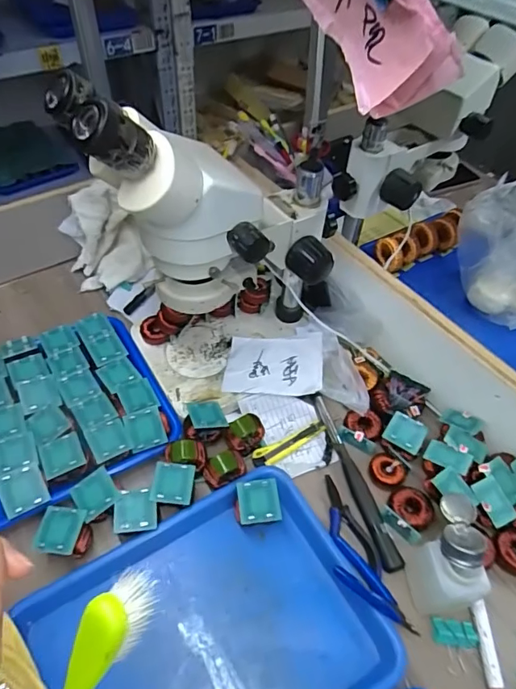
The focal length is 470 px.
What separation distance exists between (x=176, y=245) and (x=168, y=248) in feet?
0.035

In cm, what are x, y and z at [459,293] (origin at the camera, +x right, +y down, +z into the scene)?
(34.2, -8.7, 79.7)

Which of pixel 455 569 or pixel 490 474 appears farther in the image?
pixel 490 474

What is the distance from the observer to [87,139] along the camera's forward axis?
1.125ft

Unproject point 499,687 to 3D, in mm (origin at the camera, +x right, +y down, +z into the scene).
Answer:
(233, 331, 455)

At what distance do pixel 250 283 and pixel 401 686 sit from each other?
1.459ft

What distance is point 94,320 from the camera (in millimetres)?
683

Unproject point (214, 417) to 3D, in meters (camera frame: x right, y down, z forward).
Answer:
(-0.054, 0.092, 0.591)

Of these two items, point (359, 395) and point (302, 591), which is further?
point (359, 395)

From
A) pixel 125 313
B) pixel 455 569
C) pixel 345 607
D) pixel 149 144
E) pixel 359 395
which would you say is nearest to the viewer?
pixel 149 144

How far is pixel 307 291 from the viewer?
2.458ft

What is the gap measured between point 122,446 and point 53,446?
7.7 centimetres

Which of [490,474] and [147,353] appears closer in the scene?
[490,474]

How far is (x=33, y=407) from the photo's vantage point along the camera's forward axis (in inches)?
23.14

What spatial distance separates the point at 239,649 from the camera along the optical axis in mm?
477

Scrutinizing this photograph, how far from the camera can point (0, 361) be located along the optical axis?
2.052 ft

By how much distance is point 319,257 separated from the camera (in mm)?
579

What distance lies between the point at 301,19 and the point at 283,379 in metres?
1.286

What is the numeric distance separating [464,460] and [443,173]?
0.466 meters

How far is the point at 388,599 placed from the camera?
1.594 ft

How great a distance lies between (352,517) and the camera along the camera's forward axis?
564 mm

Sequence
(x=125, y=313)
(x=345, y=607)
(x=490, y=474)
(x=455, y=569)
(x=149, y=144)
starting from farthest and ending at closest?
(x=125, y=313)
(x=490, y=474)
(x=345, y=607)
(x=455, y=569)
(x=149, y=144)

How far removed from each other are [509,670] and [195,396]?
45.9 cm
